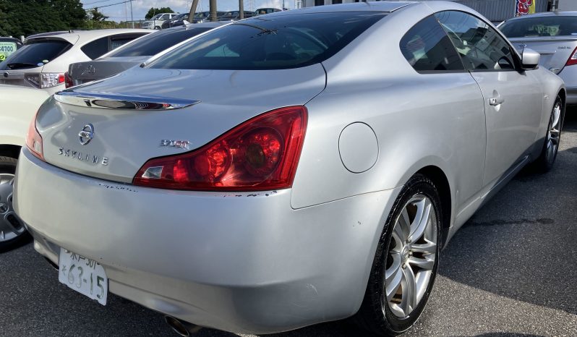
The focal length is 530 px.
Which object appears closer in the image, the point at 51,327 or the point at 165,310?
the point at 165,310

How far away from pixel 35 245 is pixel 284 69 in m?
1.34

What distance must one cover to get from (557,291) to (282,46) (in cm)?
185

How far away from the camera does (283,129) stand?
1741mm

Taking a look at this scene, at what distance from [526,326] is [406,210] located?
2.61ft

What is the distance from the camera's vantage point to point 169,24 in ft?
110

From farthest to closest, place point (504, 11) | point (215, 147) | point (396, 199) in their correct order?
point (504, 11)
point (396, 199)
point (215, 147)

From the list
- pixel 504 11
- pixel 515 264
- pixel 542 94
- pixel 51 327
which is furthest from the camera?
pixel 504 11

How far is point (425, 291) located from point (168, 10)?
242 ft

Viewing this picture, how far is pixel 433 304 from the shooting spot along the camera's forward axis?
2590 millimetres

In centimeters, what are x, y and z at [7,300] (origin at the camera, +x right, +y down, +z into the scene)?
(-144, 68, 271)

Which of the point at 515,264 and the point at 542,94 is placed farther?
the point at 542,94

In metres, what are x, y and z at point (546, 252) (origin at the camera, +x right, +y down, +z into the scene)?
(1.53, 0.50, 3.14)

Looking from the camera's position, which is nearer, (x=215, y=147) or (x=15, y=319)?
(x=215, y=147)

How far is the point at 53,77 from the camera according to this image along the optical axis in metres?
5.88

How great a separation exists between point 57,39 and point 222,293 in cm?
565

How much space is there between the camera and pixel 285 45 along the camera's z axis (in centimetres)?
254

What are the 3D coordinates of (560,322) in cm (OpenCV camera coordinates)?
(123, 70, 239)

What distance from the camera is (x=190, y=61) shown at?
2.62 m

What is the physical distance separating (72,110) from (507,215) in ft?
9.75

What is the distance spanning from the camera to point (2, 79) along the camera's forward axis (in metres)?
6.04

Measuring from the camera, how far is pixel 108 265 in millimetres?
1849

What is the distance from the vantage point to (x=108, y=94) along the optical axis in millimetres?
2047
